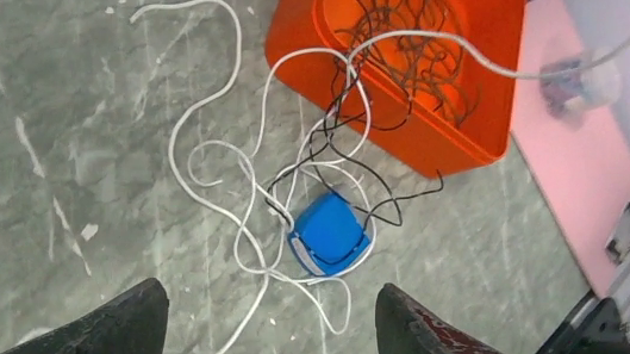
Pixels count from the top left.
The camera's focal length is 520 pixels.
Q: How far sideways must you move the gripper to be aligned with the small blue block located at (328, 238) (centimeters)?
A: 2.8 centimeters right
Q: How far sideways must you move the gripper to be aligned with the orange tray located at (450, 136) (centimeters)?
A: 11.3 centimeters right
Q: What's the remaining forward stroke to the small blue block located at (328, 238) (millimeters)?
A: 116 millimeters
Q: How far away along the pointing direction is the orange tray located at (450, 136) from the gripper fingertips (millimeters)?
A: 190 millimeters
